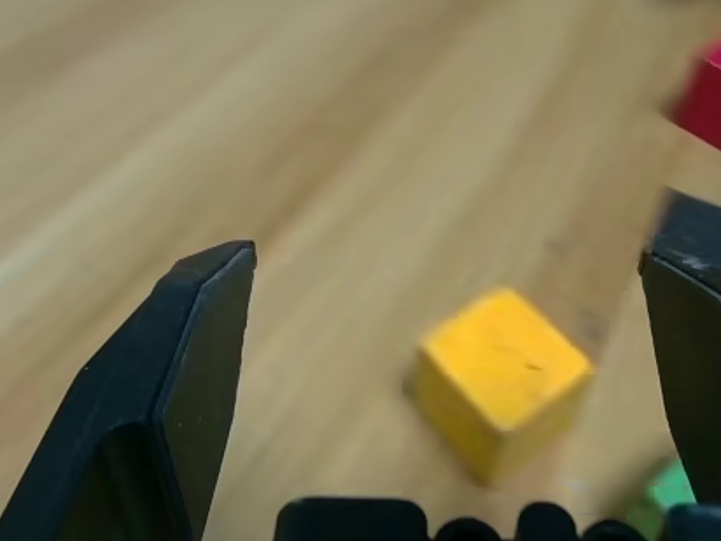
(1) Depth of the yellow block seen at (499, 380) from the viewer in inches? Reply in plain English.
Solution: Relative to the camera, the yellow block seen at (499, 380) sits at a depth of 7.9 inches.
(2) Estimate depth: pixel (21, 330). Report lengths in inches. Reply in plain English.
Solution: The distance between the lens and pixel (21, 330) is 10.5 inches.
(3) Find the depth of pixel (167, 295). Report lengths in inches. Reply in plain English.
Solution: Measured from the camera, pixel (167, 295) is 3.9 inches away.
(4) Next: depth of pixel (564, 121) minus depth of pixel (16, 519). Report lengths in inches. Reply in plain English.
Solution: The depth offset of pixel (564, 121) relative to pixel (16, 519) is 10.8 inches.
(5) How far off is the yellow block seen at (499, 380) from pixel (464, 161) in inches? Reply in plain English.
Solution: Going straight from pixel (464, 161) to the yellow block seen at (499, 380) covers 5.9 inches.
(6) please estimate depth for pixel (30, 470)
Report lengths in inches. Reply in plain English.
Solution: Seen from the camera, pixel (30, 470) lies at a depth of 2.9 inches.
